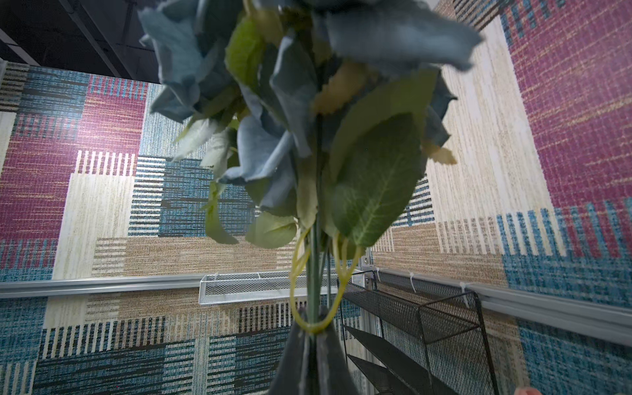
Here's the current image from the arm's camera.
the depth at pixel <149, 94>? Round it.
0.67m.

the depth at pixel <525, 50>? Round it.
0.33m.

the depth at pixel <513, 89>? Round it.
0.35m.

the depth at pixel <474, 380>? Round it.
0.42m.

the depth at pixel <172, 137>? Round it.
0.67m.

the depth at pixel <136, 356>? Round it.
0.55m.

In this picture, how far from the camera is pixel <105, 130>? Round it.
0.62m.

